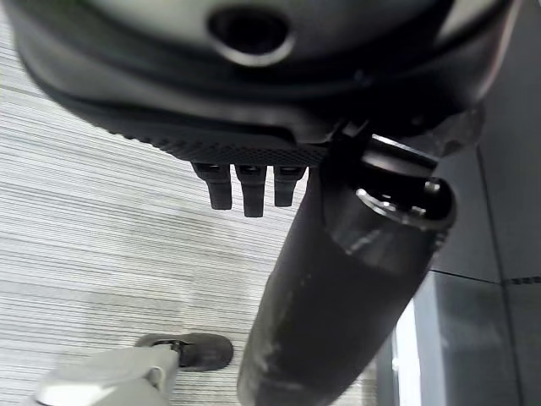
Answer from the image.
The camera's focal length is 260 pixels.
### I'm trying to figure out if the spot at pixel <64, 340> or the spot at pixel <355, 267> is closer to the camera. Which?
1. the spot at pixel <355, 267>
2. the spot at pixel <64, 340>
1.

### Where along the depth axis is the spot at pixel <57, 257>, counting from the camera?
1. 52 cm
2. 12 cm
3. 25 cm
1.

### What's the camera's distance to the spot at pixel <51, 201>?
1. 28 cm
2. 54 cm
2.

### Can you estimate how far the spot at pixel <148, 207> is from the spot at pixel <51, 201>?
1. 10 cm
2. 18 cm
2.

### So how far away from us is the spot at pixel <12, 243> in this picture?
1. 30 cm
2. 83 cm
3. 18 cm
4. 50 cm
4.

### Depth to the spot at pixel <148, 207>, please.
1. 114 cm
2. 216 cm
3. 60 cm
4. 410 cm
3.

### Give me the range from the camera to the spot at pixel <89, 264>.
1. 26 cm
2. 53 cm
2.

